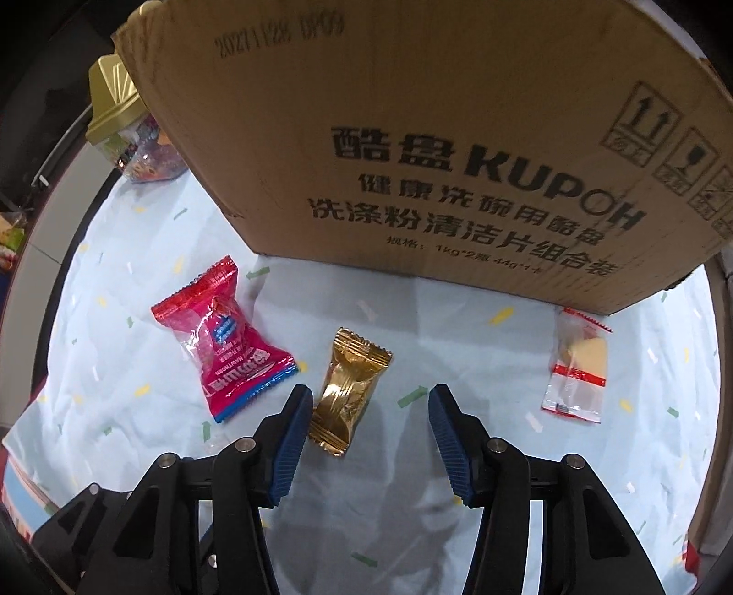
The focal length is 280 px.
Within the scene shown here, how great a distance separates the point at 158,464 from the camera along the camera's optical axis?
0.199ft

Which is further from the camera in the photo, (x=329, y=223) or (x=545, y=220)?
(x=329, y=223)

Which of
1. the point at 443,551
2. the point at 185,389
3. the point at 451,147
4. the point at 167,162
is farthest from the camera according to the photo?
the point at 167,162

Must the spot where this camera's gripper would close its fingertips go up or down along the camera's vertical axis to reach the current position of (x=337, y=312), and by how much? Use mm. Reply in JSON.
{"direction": "up", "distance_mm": 38}

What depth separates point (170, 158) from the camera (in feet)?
0.60

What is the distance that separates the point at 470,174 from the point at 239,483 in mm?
107

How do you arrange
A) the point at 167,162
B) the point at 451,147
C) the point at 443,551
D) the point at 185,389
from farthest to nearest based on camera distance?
the point at 167,162
the point at 185,389
the point at 443,551
the point at 451,147

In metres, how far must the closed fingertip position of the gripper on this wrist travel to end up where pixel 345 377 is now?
0.01

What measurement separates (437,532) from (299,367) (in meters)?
0.11

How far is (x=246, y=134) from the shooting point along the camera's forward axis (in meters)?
0.07

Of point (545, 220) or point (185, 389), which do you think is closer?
point (545, 220)

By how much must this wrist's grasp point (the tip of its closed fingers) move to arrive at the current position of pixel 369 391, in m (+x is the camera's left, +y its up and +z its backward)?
(0.002, 0.000, -0.004)

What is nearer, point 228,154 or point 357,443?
point 228,154

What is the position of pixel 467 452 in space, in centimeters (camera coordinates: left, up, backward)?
(-2.9, -4.1, -7.3)

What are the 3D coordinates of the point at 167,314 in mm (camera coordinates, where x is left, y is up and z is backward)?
(106, 0, -121)

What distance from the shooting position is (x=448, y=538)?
109mm

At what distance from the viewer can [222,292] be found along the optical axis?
12.5 centimetres

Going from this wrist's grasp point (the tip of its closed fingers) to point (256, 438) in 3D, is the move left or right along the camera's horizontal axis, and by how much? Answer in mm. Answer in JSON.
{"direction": "left", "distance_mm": 39}

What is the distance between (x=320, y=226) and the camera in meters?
0.12

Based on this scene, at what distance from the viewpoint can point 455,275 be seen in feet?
0.44

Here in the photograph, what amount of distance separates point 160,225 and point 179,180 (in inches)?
2.07

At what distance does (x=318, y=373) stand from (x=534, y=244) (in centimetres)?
11.5

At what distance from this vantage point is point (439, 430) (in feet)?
0.33

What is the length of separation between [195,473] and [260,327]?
93mm

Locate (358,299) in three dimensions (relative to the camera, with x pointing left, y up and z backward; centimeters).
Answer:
(0.6, 0.8, -14.9)

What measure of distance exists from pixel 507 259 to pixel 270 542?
188 millimetres

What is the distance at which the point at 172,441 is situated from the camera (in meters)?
0.13
